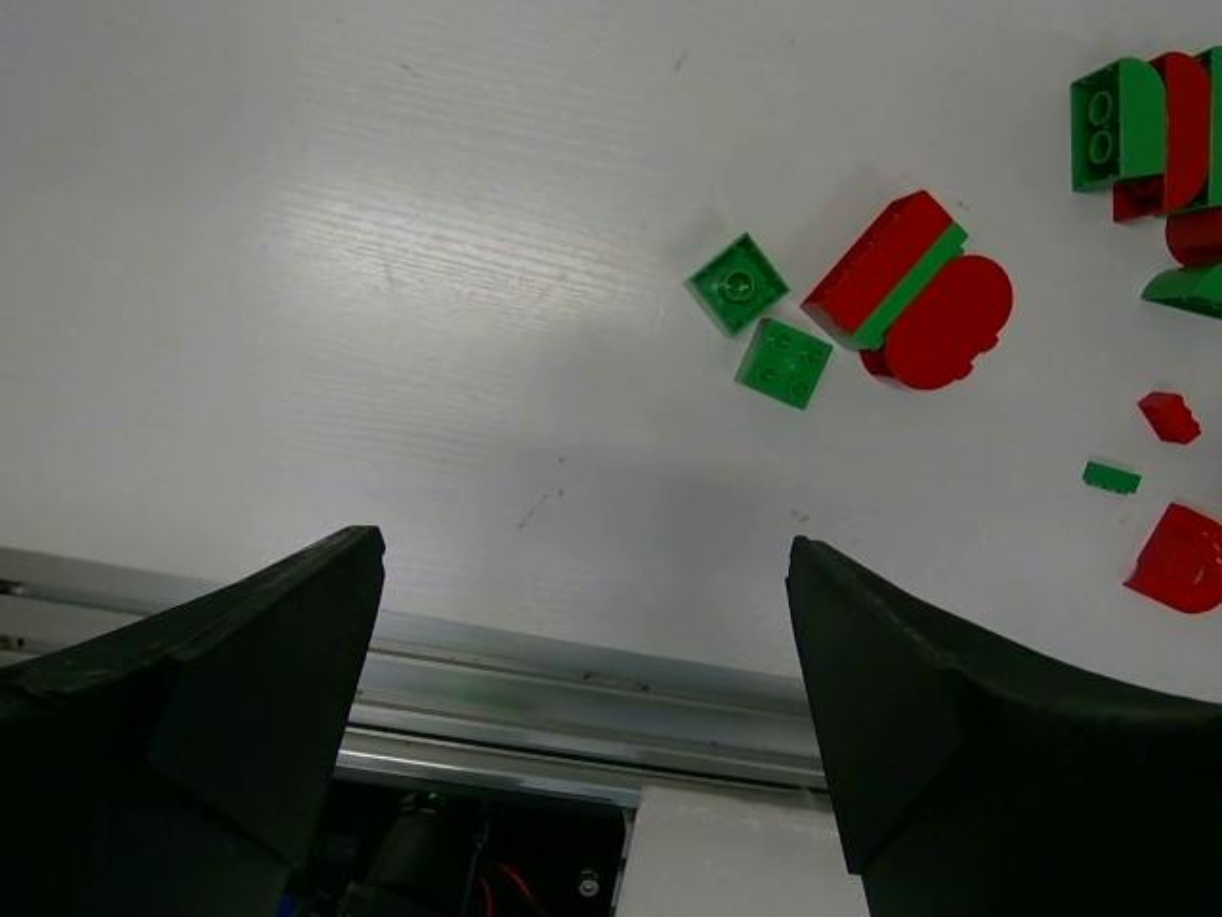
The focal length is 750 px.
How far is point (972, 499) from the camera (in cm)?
36.7
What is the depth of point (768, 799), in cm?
39.1
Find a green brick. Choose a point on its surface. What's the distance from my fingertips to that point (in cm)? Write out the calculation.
Where the fingertips would meet: pixel (580, 549), depth ≈ 14.9 cm
Green brick: pixel (783, 363), depth ≈ 33.3 cm
Forward = object depth − fingertip depth = 33.3 − 14.9 = 18.4 cm
Right of the fingertips ≈ 8.3 cm
Down from the fingertips ≈ -6.2 cm
Straight-line distance = √(forward² + right² + down²) = √(18.4² + 8.3² + (-6.2)²) = 21.1 cm
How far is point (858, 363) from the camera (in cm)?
35.3
